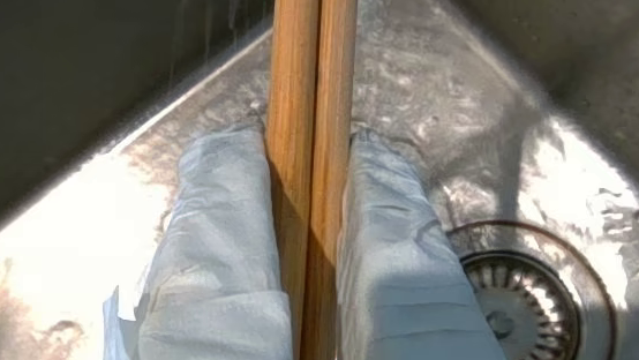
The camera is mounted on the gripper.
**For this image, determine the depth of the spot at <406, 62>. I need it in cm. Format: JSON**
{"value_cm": 47.2}

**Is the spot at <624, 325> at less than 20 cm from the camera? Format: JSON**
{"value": false}

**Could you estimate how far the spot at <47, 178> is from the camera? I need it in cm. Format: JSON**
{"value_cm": 45.6}

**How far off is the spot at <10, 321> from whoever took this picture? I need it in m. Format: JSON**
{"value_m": 0.437}

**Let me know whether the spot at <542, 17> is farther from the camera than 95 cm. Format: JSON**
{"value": false}

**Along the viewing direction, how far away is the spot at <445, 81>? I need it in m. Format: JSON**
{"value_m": 0.467}

